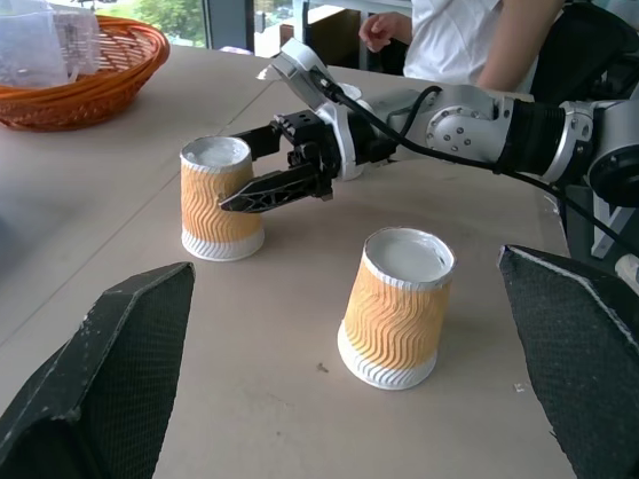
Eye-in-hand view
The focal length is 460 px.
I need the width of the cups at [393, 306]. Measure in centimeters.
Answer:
~5.8 cm
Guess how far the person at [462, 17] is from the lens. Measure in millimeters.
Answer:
~870 mm
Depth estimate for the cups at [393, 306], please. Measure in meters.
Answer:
~0.262 m
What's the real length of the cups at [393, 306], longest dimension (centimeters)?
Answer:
~10.2 cm
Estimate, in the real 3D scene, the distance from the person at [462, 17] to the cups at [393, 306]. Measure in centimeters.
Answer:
~81.6 cm
